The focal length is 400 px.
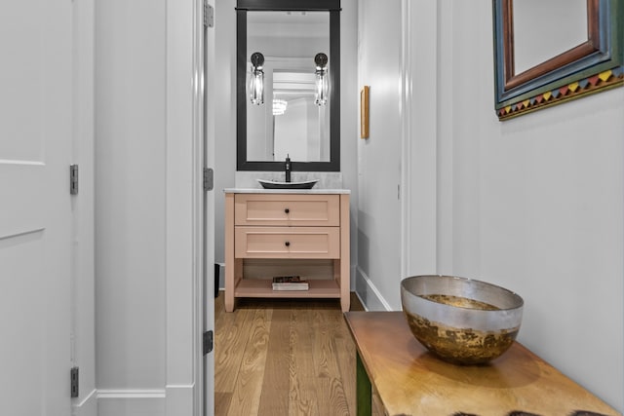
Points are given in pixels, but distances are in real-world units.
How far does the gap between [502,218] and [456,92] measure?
0.50 m

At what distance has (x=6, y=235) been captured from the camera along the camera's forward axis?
3.17 feet

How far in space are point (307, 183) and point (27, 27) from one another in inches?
82.8

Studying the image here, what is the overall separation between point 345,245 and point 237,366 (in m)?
1.13

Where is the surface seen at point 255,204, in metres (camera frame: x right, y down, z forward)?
(-0.39, -0.03, 2.74)

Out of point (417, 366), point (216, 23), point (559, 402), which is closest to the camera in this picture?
point (559, 402)

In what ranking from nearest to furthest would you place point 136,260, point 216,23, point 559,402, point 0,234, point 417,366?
point 559,402 < point 417,366 < point 0,234 < point 136,260 < point 216,23

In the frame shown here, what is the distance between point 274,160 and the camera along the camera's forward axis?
3.33m

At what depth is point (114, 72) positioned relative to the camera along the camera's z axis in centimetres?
137

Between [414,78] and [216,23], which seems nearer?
[414,78]

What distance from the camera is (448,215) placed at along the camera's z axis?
1358 mm

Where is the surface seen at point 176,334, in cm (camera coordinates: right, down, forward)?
(-47, 44, 138)

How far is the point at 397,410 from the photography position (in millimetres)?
623

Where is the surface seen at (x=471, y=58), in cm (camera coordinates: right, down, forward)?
(48, -45, 121)

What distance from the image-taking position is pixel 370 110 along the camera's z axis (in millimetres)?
2859

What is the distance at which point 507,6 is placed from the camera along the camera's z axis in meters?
0.96

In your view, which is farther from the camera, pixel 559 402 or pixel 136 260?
pixel 136 260

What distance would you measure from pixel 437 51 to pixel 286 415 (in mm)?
1461

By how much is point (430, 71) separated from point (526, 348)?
0.92 metres

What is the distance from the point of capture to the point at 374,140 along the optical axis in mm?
2639

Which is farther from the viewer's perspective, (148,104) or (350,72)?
(350,72)

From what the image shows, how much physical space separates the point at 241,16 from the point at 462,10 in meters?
2.45

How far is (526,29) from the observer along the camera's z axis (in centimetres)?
90
